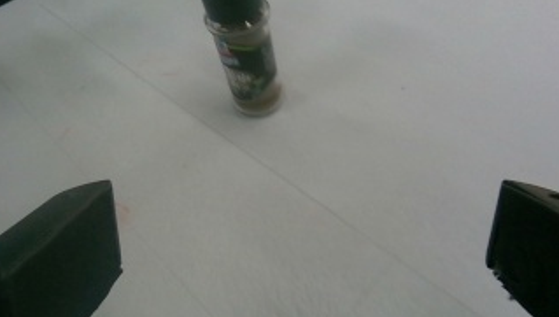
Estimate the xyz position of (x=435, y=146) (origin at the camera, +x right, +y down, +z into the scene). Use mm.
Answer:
(103, -8, 255)

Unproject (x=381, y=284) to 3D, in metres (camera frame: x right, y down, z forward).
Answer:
(0.055, 0.068, 0.205)

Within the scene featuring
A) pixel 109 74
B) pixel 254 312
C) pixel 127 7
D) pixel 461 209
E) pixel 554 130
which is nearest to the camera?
pixel 254 312

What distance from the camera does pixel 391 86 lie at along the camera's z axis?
11.55 inches

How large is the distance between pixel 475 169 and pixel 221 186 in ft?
0.54

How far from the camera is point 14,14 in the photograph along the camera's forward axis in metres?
0.45

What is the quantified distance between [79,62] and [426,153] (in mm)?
332

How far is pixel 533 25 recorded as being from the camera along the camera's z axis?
1.022 ft

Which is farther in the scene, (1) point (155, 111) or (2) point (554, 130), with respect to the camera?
(1) point (155, 111)

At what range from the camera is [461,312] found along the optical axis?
0.19 meters

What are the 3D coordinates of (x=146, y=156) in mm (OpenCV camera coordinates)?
(-101, -1, 285)

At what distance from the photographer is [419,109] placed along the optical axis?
0.28m

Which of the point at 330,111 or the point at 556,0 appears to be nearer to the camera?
the point at 330,111

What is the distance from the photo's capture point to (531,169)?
23.5 centimetres

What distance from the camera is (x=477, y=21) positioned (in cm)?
32.4

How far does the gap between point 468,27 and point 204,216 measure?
10.35 inches

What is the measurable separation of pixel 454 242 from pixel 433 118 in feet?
0.31

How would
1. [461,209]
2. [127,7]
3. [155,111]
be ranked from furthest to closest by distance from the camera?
[127,7] > [155,111] > [461,209]

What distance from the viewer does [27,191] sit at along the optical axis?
28.1 cm

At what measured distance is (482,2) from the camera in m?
0.34

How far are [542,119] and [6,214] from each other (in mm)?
380

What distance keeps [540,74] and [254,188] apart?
0.723ft

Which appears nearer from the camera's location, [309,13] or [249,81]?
[249,81]
